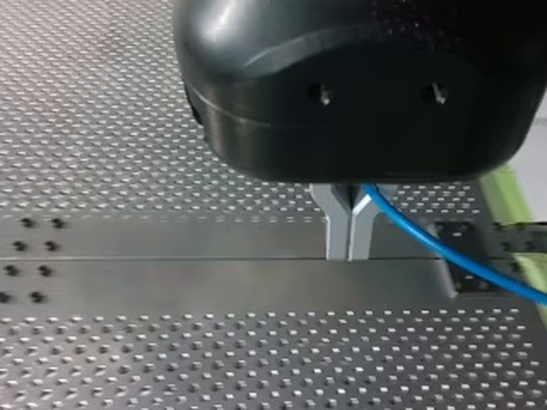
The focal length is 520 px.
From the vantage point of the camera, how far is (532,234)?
2.006 ft

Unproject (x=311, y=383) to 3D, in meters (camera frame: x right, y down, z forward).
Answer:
(0.035, 0.163, 0.467)

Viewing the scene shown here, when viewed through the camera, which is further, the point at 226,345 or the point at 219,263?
the point at 219,263

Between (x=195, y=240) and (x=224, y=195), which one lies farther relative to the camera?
(x=224, y=195)

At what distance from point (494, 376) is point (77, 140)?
0.538 m

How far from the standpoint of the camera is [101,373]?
46.3 centimetres

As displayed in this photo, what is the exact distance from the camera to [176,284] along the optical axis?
52.5 centimetres

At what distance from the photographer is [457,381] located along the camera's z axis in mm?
478

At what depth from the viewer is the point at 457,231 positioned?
0.597 meters

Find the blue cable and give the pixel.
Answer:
[489,277]

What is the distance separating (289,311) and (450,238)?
21.4cm

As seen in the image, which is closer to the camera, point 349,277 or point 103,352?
point 103,352

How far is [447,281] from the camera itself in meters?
0.554

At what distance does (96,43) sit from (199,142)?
26.0 cm

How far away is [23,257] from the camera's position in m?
0.533

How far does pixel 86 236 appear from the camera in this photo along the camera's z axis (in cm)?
55.6

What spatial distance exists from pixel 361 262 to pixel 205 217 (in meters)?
0.180

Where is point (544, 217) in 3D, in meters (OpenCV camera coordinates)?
(0.340, 0.016, 0.632)
